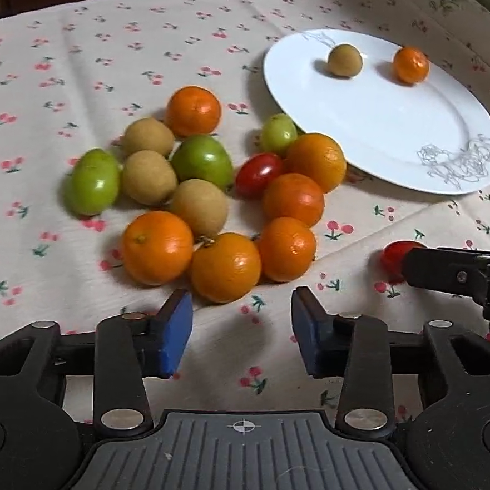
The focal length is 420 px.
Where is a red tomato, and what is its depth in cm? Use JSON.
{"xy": [264, 166], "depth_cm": 22.6}
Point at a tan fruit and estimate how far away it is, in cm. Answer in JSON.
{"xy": [196, 201], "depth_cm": 19.1}
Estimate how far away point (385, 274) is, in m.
0.21
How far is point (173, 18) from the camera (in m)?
0.35
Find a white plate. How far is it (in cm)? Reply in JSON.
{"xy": [427, 136], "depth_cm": 29.7}
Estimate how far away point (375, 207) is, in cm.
24.1
